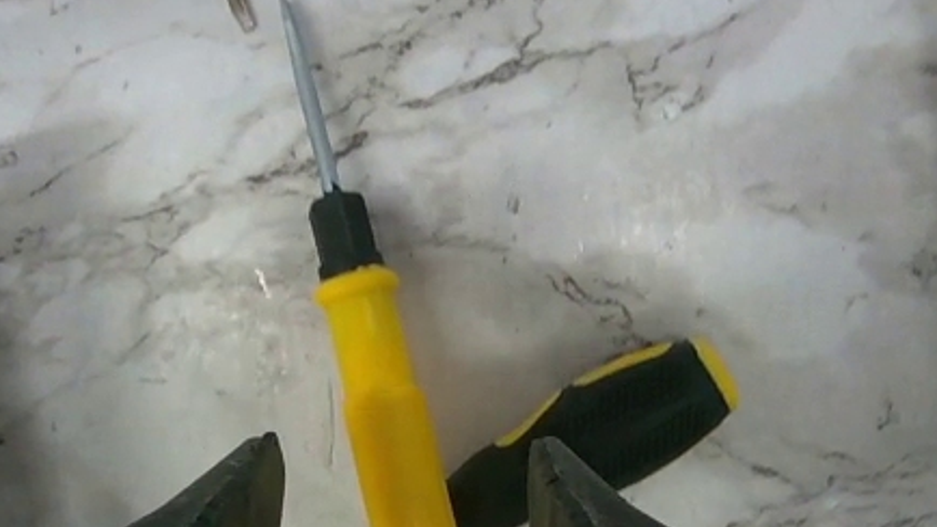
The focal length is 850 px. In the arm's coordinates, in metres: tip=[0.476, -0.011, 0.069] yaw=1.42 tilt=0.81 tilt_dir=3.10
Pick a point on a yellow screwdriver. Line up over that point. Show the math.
Yellow screwdriver: at (391, 428)
Where the gripper would land: (419, 435)
Offset right in the image ≈ -0.005 m
Offset up in the image ≈ 0.001 m
Image right, in the arm's axes = (cos(yaw), sin(yaw)) = (cos(1.42), sin(1.42)) = (0.150, 0.989)
Image up, in the arm's axes = (-sin(yaw), cos(yaw)) = (-0.989, 0.150)
Move = offset right * image right + offset up * image up = -0.005 * (0.150, 0.989) + 0.001 * (-0.989, 0.150) = (-0.002, -0.005) m
Target = tip + move = (0.476, -0.011) + (-0.002, -0.005) = (0.474, -0.016) m
Distance to move = sqrt((-0.002)^2 + (-0.005)^2) = 0.005 m
Lined up to begin with (within 0.02 m)? 0.005 < 0.02, so yes
